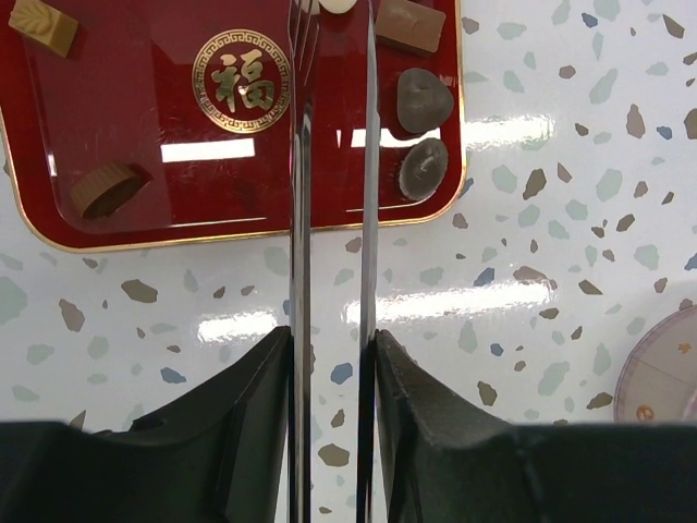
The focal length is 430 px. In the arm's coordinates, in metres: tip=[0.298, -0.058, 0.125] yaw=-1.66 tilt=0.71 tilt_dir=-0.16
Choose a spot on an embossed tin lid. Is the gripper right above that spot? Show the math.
Embossed tin lid: pixel (657, 387)
Spot straight below the gripper: (327, 281)
Error right in the picture ≈ 0.204 m
Error up in the picture ≈ -0.063 m
Picture right, in the arm's axes = (cos(yaw), sin(yaw)) = (cos(-1.66), sin(-1.66)) = (-0.089, -0.996)
Picture up, in the arm's axes = (-sin(yaw), cos(yaw)) = (0.996, -0.089)
Move = error right × picture right + error up × picture up = 0.204 × (-0.089, -0.996) + (-0.063) × (0.996, -0.089) = (-0.081, -0.198) m
Target = tip + move = (0.298, -0.058) + (-0.081, -0.198) = (0.217, -0.256) m
Length of the move = √((-0.081)² + (-0.198)²) = 0.214 m
Lined up (within 0.02 m)? 0.214 ≥ 0.02, so no
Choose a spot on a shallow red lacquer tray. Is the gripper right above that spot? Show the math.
Shallow red lacquer tray: pixel (112, 102)
Spot straight below the gripper: (327, 281)
Error right in the picture ≈ -0.118 m
Error up in the picture ≈ 0.101 m
Picture right, in the arm's axes = (cos(yaw), sin(yaw)) = (cos(-1.66), sin(-1.66)) = (-0.089, -0.996)
Picture up, in the arm's axes = (-sin(yaw), cos(yaw)) = (0.996, -0.089)
Move = error right × picture right + error up × picture up = -0.118 × (-0.089, -0.996) + 0.101 × (0.996, -0.089) = (0.111, 0.109) m
Target = tip + move = (0.298, -0.058) + (0.111, 0.109) = (0.409, 0.051) m
Length of the move = √(0.111² + 0.109²) = 0.156 m
Lined up (within 0.02 m)? 0.156 ≥ 0.02, so no
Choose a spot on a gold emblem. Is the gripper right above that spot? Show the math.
Gold emblem: pixel (241, 75)
Spot straight below the gripper: (327, 281)
Error right in the picture ≈ -0.048 m
Error up in the picture ≈ 0.117 m
Picture right, in the arm's axes = (cos(yaw), sin(yaw)) = (cos(-1.66), sin(-1.66)) = (-0.089, -0.996)
Picture up, in the arm's axes = (-sin(yaw), cos(yaw)) = (0.996, -0.089)
Move = error right × picture right + error up × picture up = -0.048 × (-0.089, -0.996) + 0.117 × (0.996, -0.089) = (0.121, 0.037) m
Target = tip + move = (0.298, -0.058) + (0.121, 0.037) = (0.419, -0.021) m
Length of the move = √(0.121² + 0.037²) = 0.127 m
Lined up (within 0.02 m)? 0.127 ≥ 0.02, so no
